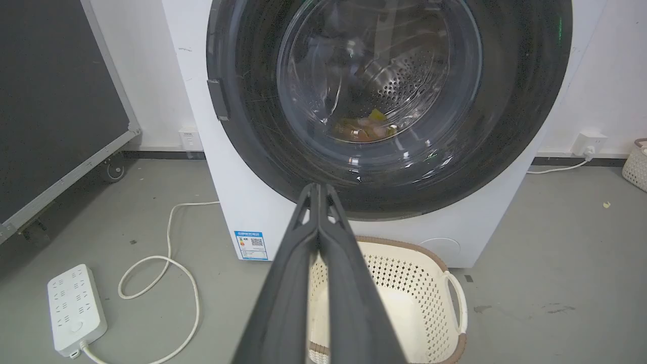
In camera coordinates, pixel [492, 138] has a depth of 375 mm.
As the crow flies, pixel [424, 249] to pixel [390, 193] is 174 mm.
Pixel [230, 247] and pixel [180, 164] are 606 mm apart.
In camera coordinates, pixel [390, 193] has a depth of 445 mm.
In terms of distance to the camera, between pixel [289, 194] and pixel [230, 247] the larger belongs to pixel [230, 247].
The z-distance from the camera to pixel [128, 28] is 849 mm.
